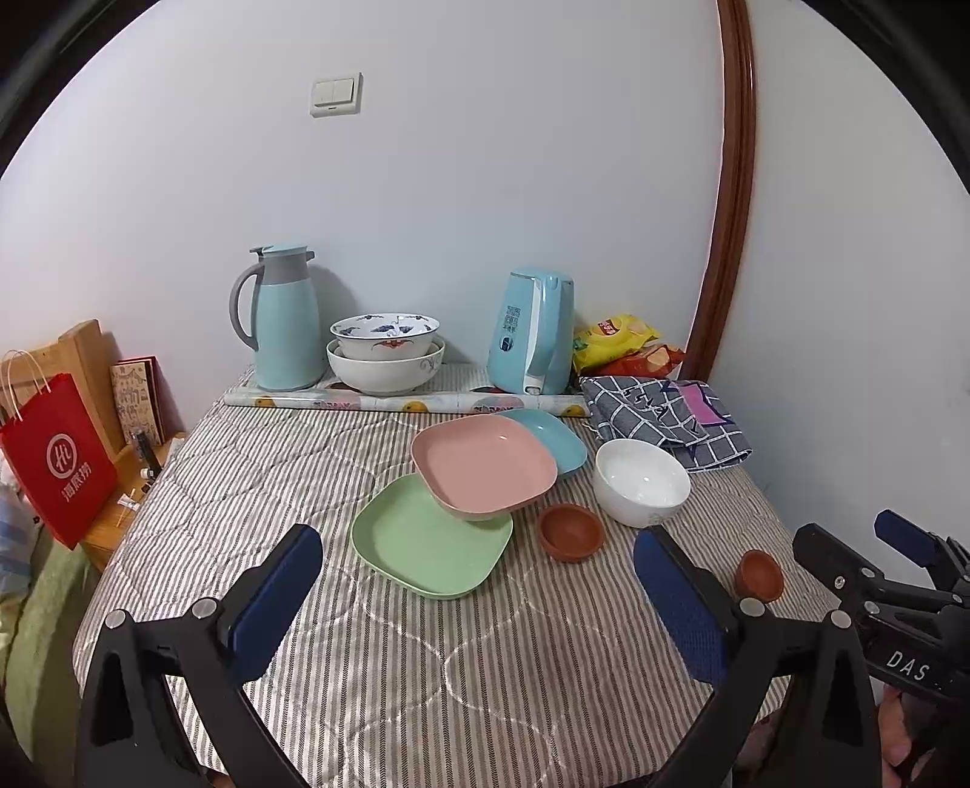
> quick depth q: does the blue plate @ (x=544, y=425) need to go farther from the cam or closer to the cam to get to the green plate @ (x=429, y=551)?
closer
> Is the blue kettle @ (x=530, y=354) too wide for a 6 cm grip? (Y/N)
Y
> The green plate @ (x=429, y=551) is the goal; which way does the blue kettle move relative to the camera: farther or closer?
closer
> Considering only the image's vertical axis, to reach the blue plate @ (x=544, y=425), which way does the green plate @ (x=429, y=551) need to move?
up
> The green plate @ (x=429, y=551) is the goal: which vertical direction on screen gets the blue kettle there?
down
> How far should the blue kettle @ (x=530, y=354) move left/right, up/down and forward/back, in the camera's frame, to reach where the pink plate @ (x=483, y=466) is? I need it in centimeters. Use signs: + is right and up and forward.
(-7.6, -15.5, -15.3)
